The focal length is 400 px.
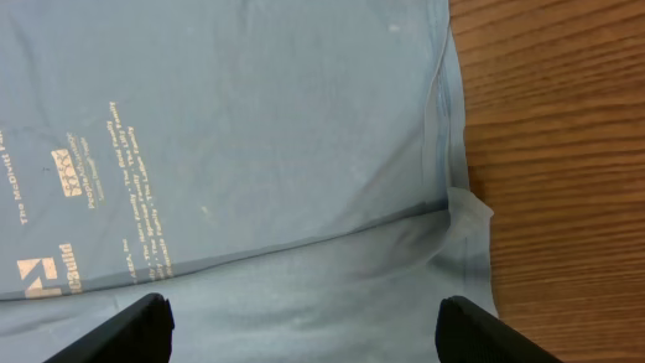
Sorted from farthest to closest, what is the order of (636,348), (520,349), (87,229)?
(87,229) > (636,348) > (520,349)

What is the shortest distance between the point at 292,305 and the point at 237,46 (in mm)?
198

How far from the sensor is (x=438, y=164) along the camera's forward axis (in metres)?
0.272

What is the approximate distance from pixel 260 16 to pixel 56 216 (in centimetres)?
24.8

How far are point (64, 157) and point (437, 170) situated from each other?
30.2 cm

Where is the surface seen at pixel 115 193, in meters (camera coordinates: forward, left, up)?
(0.325, 0.172, -0.010)

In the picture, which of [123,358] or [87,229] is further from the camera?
[87,229]

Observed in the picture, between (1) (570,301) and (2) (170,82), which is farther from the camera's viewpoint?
(2) (170,82)

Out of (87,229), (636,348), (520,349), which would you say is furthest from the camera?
(87,229)

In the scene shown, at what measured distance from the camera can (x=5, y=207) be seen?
0.351m

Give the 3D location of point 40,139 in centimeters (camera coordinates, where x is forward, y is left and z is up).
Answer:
(33.2, 24.4, 3.6)

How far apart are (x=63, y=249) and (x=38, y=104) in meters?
0.128

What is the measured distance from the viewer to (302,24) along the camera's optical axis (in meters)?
0.275

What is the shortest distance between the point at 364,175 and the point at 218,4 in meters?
0.162

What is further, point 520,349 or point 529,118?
point 529,118

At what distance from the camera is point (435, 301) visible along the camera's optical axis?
287mm

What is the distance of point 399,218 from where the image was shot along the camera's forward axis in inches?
11.19

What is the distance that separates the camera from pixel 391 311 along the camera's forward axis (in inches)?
11.57

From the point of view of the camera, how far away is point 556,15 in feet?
0.804

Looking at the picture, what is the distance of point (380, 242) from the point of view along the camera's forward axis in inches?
11.33

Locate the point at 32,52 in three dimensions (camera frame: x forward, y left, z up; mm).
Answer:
(321, 244, 108)

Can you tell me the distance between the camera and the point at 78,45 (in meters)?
0.311

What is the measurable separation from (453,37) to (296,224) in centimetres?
16.6
